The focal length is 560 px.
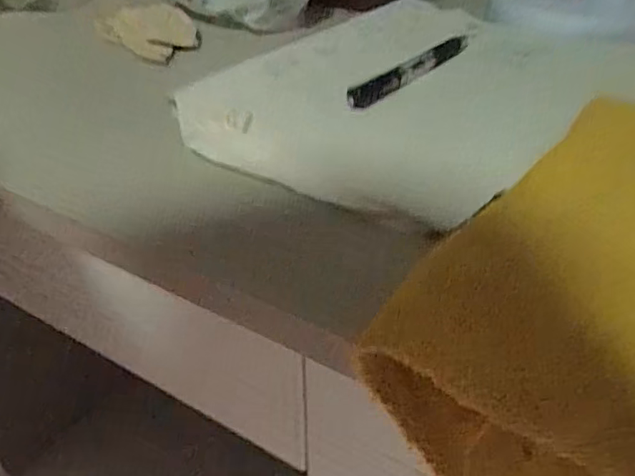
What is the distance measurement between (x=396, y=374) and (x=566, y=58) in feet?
1.077

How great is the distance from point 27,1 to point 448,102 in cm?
37.5

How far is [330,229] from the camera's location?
25.8 cm

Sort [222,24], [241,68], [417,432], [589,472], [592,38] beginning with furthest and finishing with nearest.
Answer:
[222,24]
[592,38]
[241,68]
[417,432]
[589,472]

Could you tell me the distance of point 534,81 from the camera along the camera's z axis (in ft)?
1.337

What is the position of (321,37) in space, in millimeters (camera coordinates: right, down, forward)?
(3, -139, 386)

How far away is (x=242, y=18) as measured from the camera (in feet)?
1.482

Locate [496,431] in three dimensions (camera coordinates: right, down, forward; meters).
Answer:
(0.050, 0.054, 0.154)

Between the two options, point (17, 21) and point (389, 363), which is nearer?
point (389, 363)

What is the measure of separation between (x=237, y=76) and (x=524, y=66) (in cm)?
20.4

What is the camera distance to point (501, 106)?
0.422 m

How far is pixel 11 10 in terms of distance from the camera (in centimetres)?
49.4

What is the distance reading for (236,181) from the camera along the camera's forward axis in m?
0.283

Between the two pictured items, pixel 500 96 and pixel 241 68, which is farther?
pixel 500 96

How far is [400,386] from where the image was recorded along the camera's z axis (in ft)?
0.532

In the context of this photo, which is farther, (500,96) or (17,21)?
(17,21)

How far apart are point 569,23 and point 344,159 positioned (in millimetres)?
189

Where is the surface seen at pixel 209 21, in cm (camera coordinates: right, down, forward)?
(-9.1, -18.2, 47.0)

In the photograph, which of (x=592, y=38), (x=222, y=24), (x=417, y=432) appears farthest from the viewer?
(x=222, y=24)

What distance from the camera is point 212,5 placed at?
1.473 feet

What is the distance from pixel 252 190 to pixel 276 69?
112mm

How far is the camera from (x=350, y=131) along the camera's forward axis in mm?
392

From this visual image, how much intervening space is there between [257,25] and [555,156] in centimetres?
29.6
